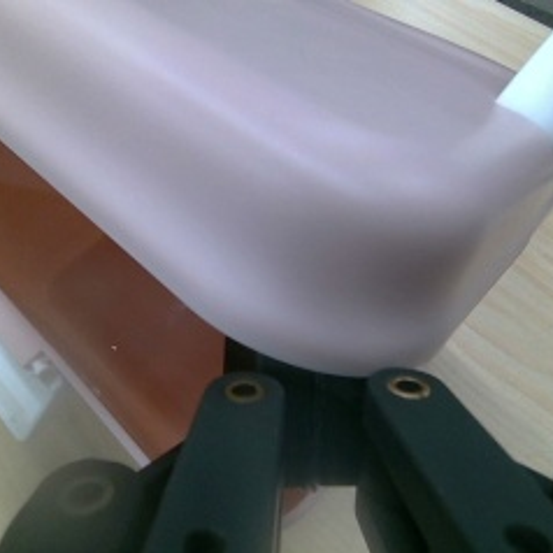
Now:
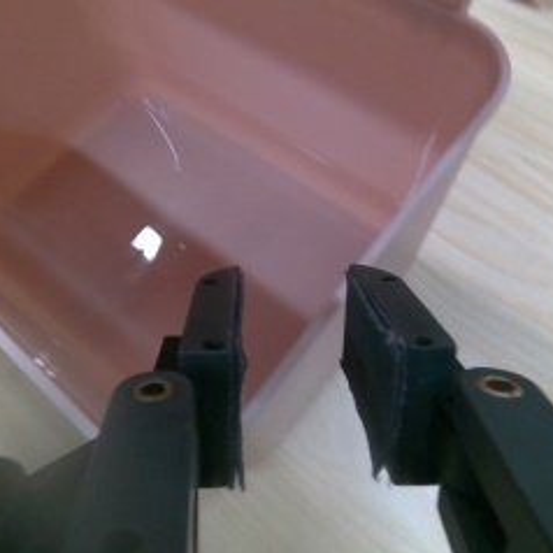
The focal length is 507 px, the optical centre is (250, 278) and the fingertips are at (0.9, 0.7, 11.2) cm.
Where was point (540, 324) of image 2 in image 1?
[552, 413]
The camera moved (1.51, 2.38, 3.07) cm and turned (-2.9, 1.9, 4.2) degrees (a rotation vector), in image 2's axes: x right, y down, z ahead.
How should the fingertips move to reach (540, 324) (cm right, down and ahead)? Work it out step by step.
In image 1: (552, 413)
Lens distortion: small
Corrected for the turn = (552, 413) rotated by (2.9, -1.9, -4.2) degrees = (534, 363)
Shift in y = 363 − 324 = 39 px
Pixels from centre = 363 − 278 = 85 px
Depth = (focal length × move down − pixels from centre × move ahead) ÷ shift = (507 × 2.38 − 85 × 3.07) ÷ 39 = (1206.66 − 260.95) ÷ 39 = 945.71 ÷ 39 = 24.2 cm
Right of the camera = (x − centre x) × depth ÷ focal length = (540 − 250) × 24.2 ÷ 507 = 13.8 cm
Down from the camera = (y − centre y) × depth ÷ focal length = (324 − 278) × 24.2 ÷ 507 = 2.2 cm
From the fingertips = (right, down, depth) − fingertips = (13.8, 2.2, 24.2) − (0.9, 0.7, 11.2) = (12.9, 1.5, 13.0) cm
Between the fingers? no
